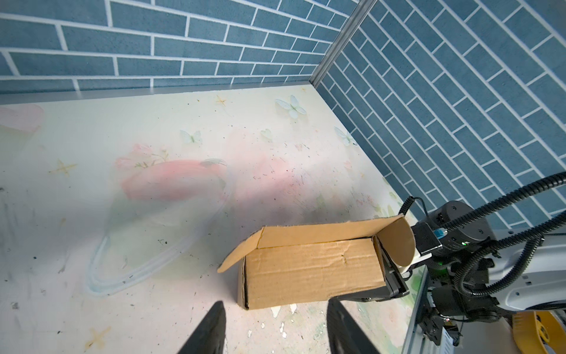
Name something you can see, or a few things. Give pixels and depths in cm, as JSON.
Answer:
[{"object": "box", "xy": [312, 273], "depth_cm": 24.2}, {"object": "lid", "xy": [318, 234], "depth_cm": 23.4}]

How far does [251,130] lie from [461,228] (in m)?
0.441

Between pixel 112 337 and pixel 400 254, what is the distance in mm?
358

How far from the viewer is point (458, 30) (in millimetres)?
549

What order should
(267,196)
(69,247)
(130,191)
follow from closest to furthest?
(69,247) < (130,191) < (267,196)

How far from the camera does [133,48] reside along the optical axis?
0.361 metres

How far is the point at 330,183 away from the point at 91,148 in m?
0.514

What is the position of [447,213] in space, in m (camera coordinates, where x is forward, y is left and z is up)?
(0.269, -0.234, -0.026)

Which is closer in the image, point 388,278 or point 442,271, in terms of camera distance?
point 388,278

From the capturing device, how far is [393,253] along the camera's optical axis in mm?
255

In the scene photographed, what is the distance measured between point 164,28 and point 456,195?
92.6cm

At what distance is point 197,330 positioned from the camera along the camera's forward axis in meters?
0.075

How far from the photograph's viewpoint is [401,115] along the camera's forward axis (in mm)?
703

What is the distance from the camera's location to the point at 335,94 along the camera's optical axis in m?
0.835

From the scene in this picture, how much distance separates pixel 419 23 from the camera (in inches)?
23.43

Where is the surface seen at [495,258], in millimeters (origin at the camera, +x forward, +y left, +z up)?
(304, -338, -92)

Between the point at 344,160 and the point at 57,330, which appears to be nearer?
the point at 57,330

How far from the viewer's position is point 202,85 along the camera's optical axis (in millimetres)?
517
